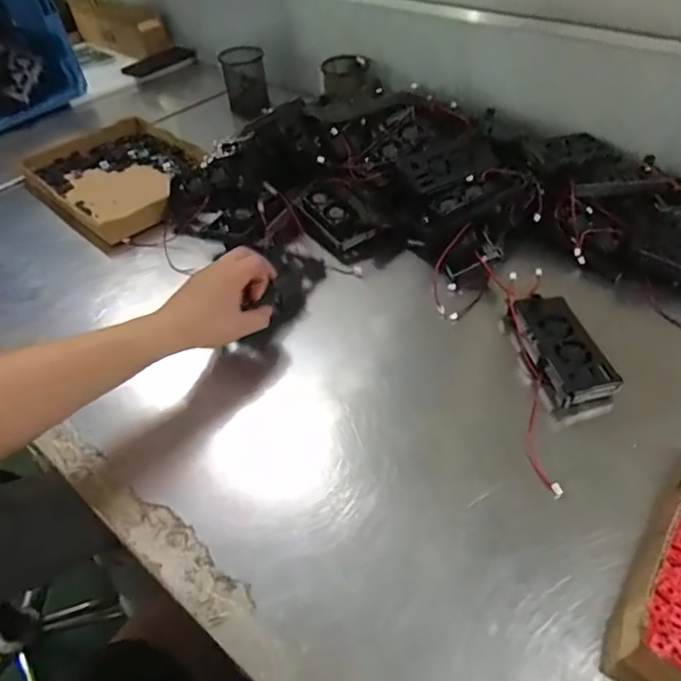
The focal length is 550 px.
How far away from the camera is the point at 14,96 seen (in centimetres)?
109.9

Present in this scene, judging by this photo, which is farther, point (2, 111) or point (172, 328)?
point (2, 111)

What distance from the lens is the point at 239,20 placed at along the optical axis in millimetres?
1177

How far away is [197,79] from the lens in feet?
3.893

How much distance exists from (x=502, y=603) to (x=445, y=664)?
6.5cm

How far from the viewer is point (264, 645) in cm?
41.2

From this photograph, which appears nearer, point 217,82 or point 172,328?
point 172,328

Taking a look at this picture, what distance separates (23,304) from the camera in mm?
710

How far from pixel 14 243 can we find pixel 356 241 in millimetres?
517

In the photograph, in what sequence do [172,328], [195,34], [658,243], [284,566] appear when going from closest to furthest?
[284,566] → [172,328] → [658,243] → [195,34]

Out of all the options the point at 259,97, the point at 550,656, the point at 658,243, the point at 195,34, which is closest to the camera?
the point at 550,656

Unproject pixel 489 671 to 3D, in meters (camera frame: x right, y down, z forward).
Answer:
(0.106, 0.236, 0.392)

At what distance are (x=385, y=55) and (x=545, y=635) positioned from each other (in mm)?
1043

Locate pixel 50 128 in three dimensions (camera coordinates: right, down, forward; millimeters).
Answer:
(-602, -439, 1140)

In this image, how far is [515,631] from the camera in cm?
40.9

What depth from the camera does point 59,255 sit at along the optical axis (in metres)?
0.781

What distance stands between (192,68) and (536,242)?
942mm

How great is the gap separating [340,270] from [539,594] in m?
0.444

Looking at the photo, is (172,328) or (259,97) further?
(259,97)

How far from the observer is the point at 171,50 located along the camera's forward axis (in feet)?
4.177

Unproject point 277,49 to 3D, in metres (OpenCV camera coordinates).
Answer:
(-0.136, -0.630, 1.190)

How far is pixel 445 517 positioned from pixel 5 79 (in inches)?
46.54

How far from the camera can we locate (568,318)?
59.5cm
